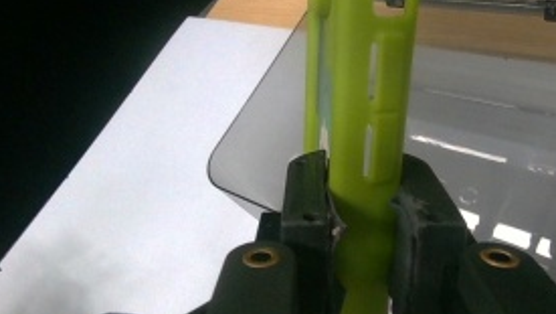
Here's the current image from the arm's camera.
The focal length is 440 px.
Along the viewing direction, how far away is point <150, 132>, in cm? 49.3 cm.
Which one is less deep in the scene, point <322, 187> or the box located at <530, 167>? Point <322, 187>.
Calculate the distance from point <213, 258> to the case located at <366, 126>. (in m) 0.309 m.
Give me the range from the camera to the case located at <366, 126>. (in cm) 8.3 cm.
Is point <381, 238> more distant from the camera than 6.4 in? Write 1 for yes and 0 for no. 0
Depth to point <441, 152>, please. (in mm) 325 mm.
